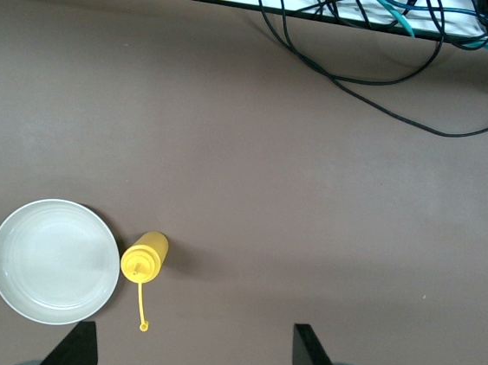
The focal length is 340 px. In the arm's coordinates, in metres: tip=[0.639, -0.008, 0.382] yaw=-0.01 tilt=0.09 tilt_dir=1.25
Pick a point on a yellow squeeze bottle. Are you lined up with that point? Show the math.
Yellow squeeze bottle: pixel (143, 259)
Going straight down, the gripper lands at: (204, 238)
Gap right in the picture ~ -0.071 m
Gap up in the picture ~ -0.005 m
Picture right, in the arm's axes = (cos(yaw), sin(yaw)) = (cos(-0.01), sin(-0.01)) = (1.000, -0.010)
Picture up, in the arm's axes = (-sin(yaw), cos(yaw)) = (0.010, 1.000)
Move = gap right * picture right + gap up * picture up = -0.071 * (1.000, -0.010) + (-0.005) * (0.010, 1.000) = (-0.071, -0.004) m
Goal = tip + move = (0.639, -0.008) + (-0.071, -0.004) = (0.568, -0.012) m
Length of the move = sqrt((-0.071)**2 + (-0.004)**2) = 0.071 m
Lined up (within 0.02 m)? 0.071 >= 0.02, so no
